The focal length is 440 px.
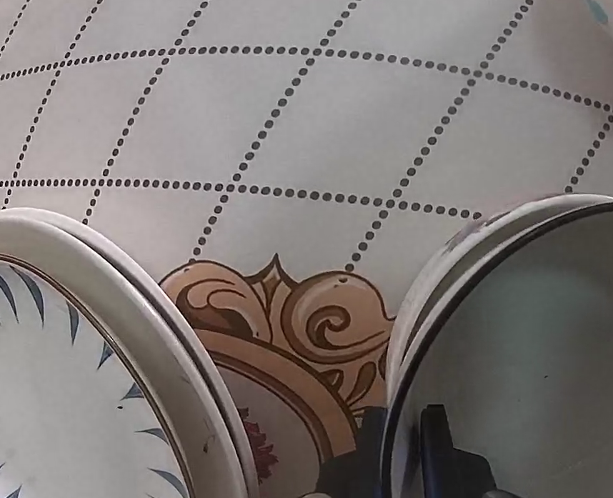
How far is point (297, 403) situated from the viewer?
176 mm

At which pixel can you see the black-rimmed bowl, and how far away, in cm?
[596,361], 11.7 cm

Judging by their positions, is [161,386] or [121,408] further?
[121,408]

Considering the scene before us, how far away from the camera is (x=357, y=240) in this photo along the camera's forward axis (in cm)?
16.5

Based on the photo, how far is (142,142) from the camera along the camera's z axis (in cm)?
17.3

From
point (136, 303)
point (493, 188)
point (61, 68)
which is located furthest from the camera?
point (61, 68)

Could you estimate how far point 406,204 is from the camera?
0.526ft

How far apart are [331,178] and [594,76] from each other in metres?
0.117

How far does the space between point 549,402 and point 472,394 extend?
3.0cm

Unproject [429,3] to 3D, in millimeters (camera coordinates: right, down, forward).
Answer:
(43, -99, 149)

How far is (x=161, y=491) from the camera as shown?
163 millimetres

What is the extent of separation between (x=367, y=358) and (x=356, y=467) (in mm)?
84

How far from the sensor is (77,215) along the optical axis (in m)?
0.181

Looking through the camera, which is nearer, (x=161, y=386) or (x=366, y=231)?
(x=161, y=386)

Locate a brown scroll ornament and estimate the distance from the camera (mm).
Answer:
(282,318), 172 mm

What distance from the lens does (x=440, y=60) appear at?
15.2cm

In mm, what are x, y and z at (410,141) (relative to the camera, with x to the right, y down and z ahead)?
(37, -41, 157)

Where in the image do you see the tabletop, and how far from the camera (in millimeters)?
(325, 53), 158 millimeters

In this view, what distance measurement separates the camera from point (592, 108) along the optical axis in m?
0.144

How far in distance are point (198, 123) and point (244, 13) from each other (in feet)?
0.161
